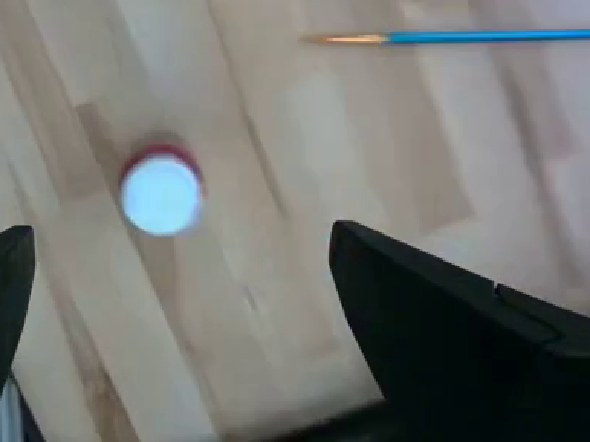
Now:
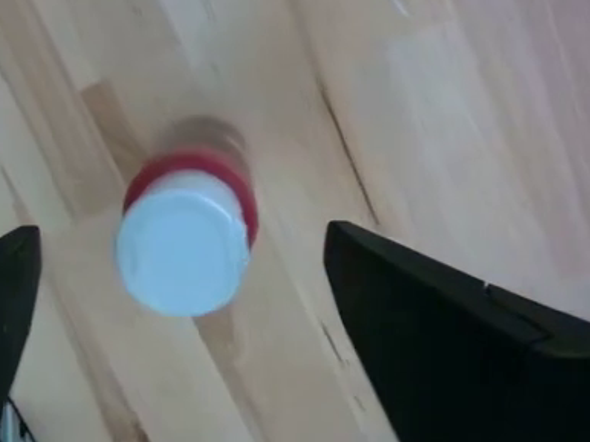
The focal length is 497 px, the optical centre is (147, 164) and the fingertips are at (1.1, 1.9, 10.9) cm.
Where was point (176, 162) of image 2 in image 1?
[153, 151]
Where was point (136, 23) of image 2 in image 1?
[120, 64]
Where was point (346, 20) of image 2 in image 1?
[261, 69]
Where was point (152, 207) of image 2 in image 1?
[144, 177]
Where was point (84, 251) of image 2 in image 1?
[72, 228]
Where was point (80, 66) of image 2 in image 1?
[76, 91]
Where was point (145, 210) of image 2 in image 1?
[139, 179]
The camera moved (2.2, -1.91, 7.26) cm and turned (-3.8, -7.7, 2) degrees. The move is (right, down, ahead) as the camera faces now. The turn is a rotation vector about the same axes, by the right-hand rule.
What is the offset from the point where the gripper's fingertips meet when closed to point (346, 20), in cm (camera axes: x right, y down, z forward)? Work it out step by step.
Match in image 1: (261, 69)
Lens distortion: small
With the camera's turn undone = (261, 69) rotated by (3.8, 7.7, -2) degrees = (332, 24)
Parallax in x = 332 - 346 = -14 px
Pixels from centre = 332 - 147 = 185 px
Depth = (focal length · move right - pixels from centre · move ahead) / parallax = (497 · 2.2 - 185 · 7.26) / (-14) = (1093.4 - 1343.1) / (-14) = -249.7 / (-14) = 17.8 cm
Right of the camera = (x - centre x) · depth / focal length = (346 - 147) · 17.8 / 497 = 7.1 cm
Down from the camera = (y - centre y) · depth / focal length = (20 - 164) · 17.8 / 497 = -5.2 cm
From the fingertips = (right, down, depth) - fingertips = (7.1, -5.2, 17.8) - (1.1, 1.9, 10.9) = (6.0, -7.1, 6.9) cm
Between the fingers? no
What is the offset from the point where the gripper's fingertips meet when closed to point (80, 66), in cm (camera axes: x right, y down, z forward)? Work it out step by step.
Match in image 1: (76, 91)
Lens distortion: small
With the camera's turn undone = (76, 91) rotated by (3.8, 7.7, -2) degrees = (140, 59)
Parallax in x = 140 - 80 = 60 px
Pixels from centre = 140 - 147 = -7 px
Depth = (focal length · move right - pixels from centre · move ahead) / parallax = (497 · 2.2 - (-7) · 7.26) / 60 = (1093.4 - (-50.82)) / 60 = 1144.22 / 60 = 19.1 cm
Right of the camera = (x - centre x) · depth / focal length = (80 - 147) · 19.1 / 497 = -2.6 cm
Down from the camera = (y - centre y) · depth / focal length = (66 - 164) · 19.1 / 497 = -3.8 cm
From the fingertips = (right, down, depth) - fingertips = (-2.6, -3.8, 19.1) - (1.1, 1.9, 10.9) = (-3.7, -5.7, 8.2) cm
Between the fingers? no
